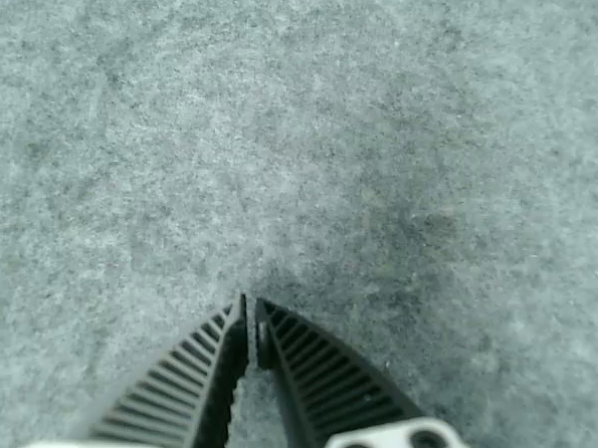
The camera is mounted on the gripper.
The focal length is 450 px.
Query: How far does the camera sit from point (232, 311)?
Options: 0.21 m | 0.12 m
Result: 0.12 m
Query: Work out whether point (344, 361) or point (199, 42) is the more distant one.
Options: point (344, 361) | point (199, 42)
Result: point (199, 42)
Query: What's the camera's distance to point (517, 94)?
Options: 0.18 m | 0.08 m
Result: 0.18 m
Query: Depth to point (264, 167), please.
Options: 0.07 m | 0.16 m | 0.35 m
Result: 0.16 m
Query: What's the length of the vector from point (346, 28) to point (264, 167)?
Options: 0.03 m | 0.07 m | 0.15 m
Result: 0.07 m
